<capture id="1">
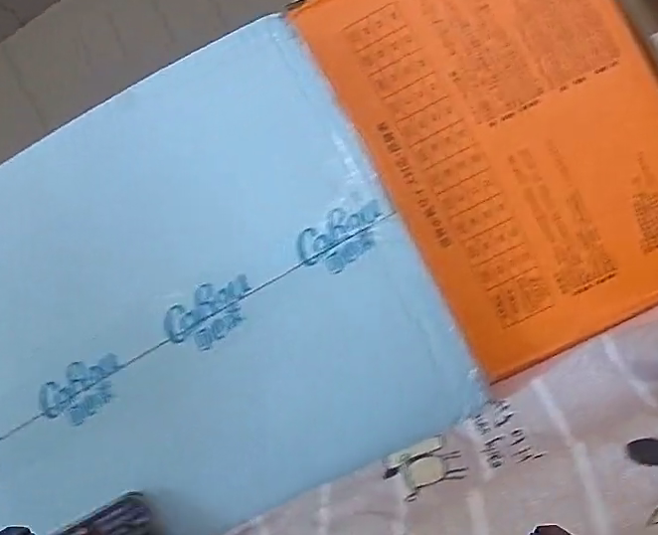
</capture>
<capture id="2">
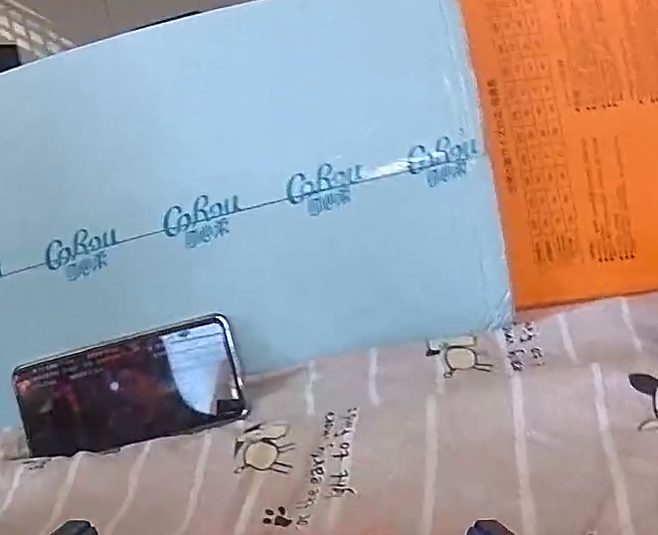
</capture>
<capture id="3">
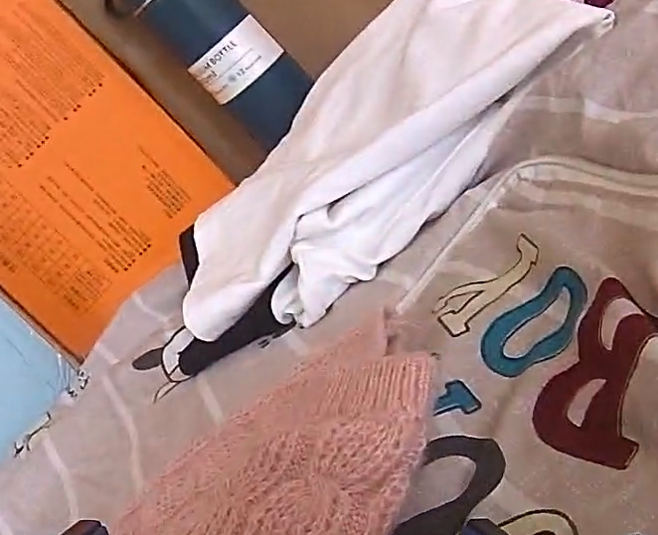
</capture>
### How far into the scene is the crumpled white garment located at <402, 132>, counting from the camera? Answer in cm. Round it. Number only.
31

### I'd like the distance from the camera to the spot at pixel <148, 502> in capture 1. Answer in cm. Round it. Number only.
41

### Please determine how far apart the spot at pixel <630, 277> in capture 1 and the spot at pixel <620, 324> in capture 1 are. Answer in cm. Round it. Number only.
3

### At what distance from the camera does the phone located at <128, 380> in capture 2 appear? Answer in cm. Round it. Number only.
50

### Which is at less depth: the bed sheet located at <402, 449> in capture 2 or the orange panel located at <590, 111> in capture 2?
bed sheet

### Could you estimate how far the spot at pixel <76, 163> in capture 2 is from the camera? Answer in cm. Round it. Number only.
48

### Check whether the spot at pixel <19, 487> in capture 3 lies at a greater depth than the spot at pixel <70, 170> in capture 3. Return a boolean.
false

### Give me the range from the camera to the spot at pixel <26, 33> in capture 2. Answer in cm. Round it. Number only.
396

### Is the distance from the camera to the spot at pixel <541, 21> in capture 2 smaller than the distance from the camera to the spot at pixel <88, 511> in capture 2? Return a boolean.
false

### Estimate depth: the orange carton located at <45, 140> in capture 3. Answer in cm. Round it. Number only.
56

